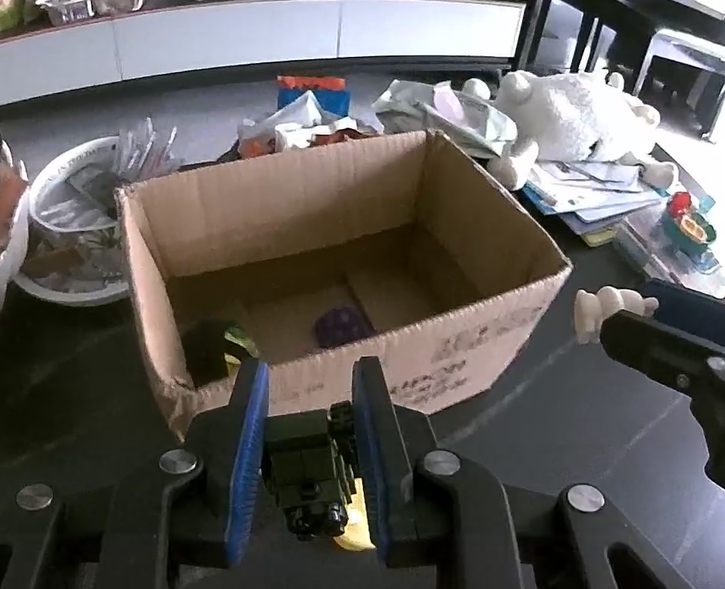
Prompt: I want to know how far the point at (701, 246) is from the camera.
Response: 43.8 cm

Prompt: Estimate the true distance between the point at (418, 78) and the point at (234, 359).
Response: 141.4 cm

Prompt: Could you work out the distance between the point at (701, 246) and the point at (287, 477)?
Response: 52.9 cm

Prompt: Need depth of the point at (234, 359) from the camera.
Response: 28.6 cm

